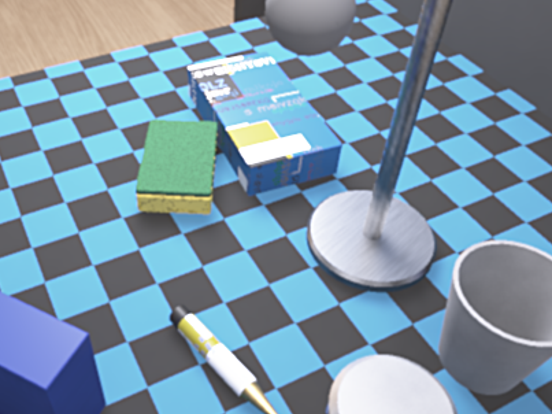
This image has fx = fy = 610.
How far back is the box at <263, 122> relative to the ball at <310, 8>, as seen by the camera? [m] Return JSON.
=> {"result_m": 0.340}
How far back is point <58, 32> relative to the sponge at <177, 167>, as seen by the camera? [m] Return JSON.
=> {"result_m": 1.852}
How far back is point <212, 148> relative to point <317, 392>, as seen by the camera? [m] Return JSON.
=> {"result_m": 0.138}
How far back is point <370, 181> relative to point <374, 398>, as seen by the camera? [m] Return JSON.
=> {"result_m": 0.298}
